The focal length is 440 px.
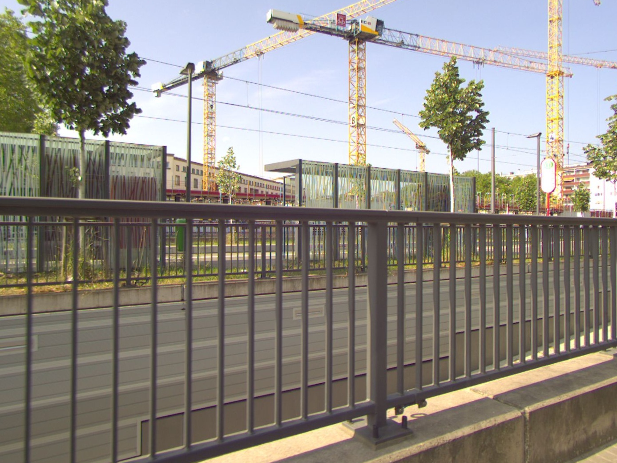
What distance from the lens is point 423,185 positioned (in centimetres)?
1419

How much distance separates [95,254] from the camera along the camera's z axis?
8.89m

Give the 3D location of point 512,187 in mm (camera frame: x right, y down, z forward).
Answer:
(19628, -4080, 43699)

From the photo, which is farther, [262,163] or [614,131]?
[614,131]

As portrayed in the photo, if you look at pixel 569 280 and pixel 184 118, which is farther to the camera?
pixel 184 118

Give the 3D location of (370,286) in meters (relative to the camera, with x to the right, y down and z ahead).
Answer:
(1.32, 1.12, 9.55)

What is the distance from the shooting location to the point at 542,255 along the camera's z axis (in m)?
2.86

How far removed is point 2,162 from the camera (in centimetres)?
785

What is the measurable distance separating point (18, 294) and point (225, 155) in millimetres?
20522

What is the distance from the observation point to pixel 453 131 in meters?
12.9

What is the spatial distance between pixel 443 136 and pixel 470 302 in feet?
15.6

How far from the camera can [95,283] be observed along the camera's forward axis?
265 inches

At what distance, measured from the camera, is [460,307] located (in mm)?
11269

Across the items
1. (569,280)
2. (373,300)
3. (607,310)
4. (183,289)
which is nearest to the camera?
(569,280)

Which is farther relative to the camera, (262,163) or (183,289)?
(262,163)

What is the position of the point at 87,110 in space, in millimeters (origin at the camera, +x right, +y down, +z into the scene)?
(-3961, -2073, 7559)

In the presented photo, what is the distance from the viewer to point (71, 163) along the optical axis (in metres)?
8.61

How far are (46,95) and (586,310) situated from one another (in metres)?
7.71

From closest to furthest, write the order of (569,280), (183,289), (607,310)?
(569,280) → (607,310) → (183,289)

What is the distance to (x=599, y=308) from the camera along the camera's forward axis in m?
3.28

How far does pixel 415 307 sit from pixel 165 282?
584 centimetres

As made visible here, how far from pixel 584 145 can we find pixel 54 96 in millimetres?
20021

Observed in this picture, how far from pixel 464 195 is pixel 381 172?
3.79 m
